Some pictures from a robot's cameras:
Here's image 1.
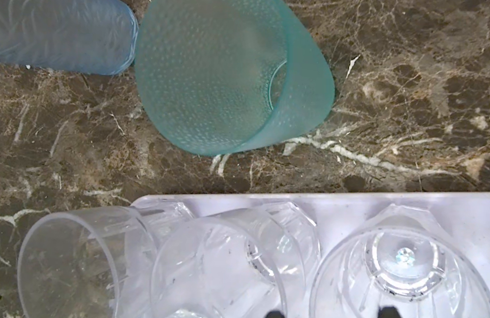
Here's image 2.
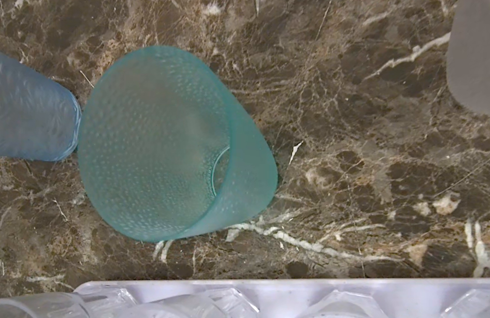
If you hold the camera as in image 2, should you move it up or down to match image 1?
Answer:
down
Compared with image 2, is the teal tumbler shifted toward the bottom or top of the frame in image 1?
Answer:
top
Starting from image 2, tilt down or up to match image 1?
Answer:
down
